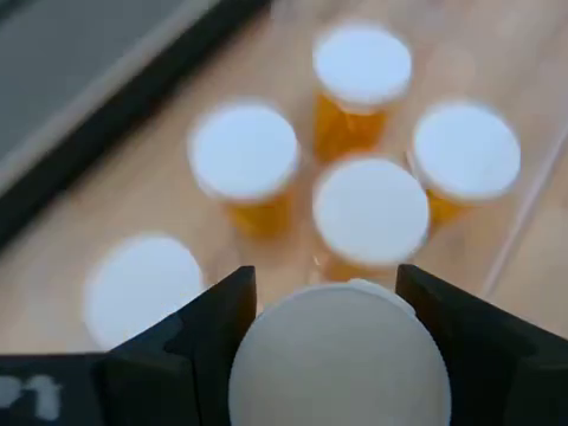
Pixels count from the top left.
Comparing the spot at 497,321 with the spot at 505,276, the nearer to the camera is the spot at 497,321.
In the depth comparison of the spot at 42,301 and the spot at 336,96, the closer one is the spot at 336,96.
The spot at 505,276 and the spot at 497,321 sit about 17.0 cm from each other.
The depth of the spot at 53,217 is 23.0 cm.
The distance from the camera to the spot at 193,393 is 6.0 cm.
